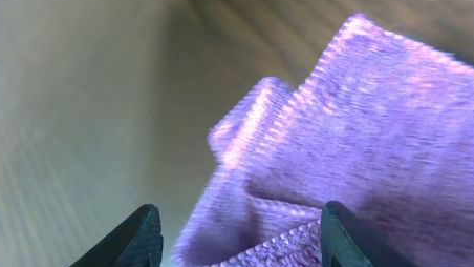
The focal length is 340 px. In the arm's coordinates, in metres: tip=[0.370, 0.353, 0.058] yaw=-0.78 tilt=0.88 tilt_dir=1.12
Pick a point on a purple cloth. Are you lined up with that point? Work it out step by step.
Purple cloth: at (409, 137)
Spot straight below the gripper: (282, 234)
Error right in the picture ≈ 0.054 m
Error up in the picture ≈ 0.036 m
Picture right, in the arm's axes = (cos(yaw), sin(yaw)) = (cos(-0.78), sin(-0.78)) = (0.711, -0.703)
Picture up, in the arm's axes = (-sin(yaw), cos(yaw)) = (0.703, 0.711)
Move = error right * picture right + error up * picture up = 0.054 * (0.711, -0.703) + 0.036 * (0.703, 0.711) = (0.064, -0.012) m
Target = tip + move = (0.370, 0.353) + (0.064, -0.012) = (0.434, 0.341) m
Distance to move = sqrt(0.064^2 + (-0.012)^2) = 0.065 m
Lined up (within 0.02 m)? 0.065 >= 0.02, so no
